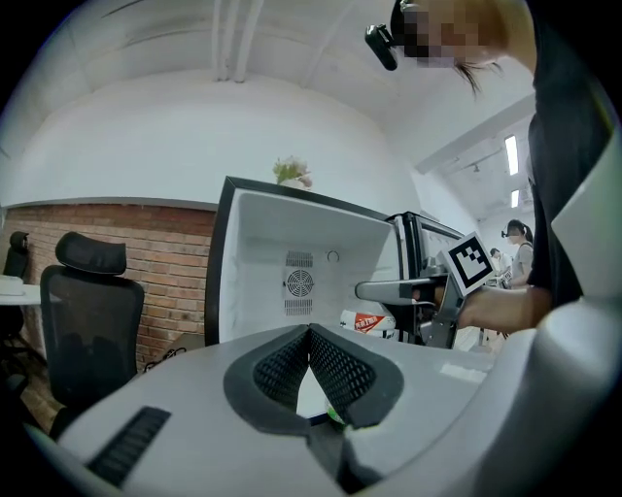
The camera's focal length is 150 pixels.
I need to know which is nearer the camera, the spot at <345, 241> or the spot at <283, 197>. The spot at <283, 197>.
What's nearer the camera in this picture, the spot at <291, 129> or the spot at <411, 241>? The spot at <411, 241>.
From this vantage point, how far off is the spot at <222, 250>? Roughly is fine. 8 in.
